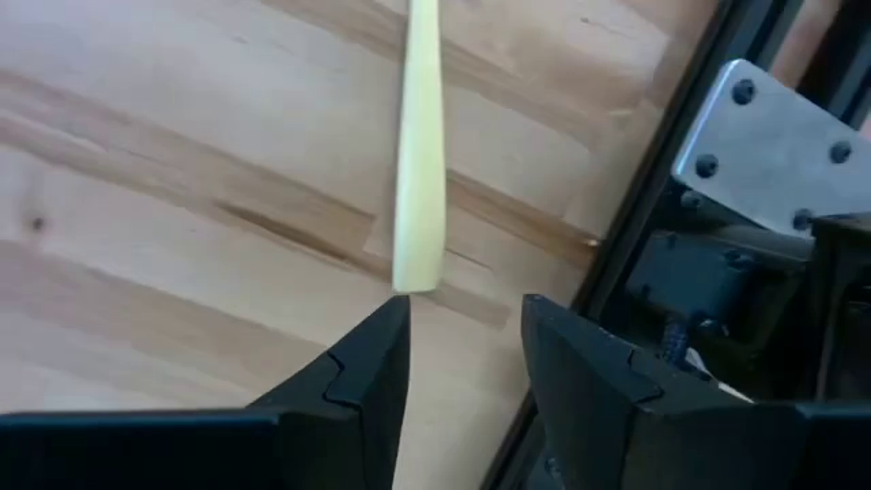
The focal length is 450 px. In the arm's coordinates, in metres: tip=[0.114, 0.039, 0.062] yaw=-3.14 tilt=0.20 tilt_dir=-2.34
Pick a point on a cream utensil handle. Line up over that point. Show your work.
Cream utensil handle: at (418, 232)
Spot straight below the gripper: (435, 249)
Error right in the picture ≈ -0.007 m
Error up in the picture ≈ 0.007 m
Picture right, in the arm's axes = (cos(yaw), sin(yaw)) = (cos(-3.14), sin(-3.14)) = (-1.000, -0.002)
Picture up, in the arm's axes = (-sin(yaw), cos(yaw)) = (0.002, -1.000)
Move = error right · picture right + error up · picture up = -0.007 · (-1.000, -0.002) + 0.007 · (0.002, -1.000) = (0.007, -0.007) m
New position = tip + move = (0.114, 0.039) + (0.007, -0.007) = (0.121, 0.032) m
Distance to move = √(0.007² + (-0.007)²) = 0.010 m
Lined up to begin with (within 0.02 m)? 0.010 < 0.02, so yes
